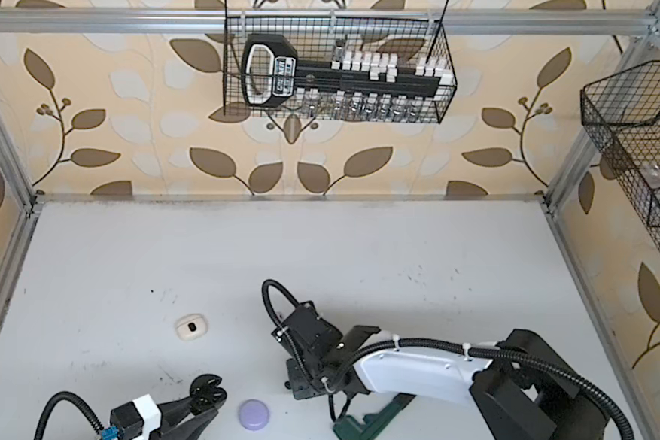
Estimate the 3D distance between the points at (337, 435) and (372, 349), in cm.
29.5
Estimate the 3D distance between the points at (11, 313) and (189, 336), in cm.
35.3
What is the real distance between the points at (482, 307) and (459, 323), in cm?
6.3
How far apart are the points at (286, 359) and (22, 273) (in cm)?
62.2
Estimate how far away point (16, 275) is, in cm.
111.3
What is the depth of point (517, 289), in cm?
107.1
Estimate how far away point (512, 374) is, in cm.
55.0
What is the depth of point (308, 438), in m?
0.89
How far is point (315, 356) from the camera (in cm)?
74.3
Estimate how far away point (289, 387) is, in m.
0.85
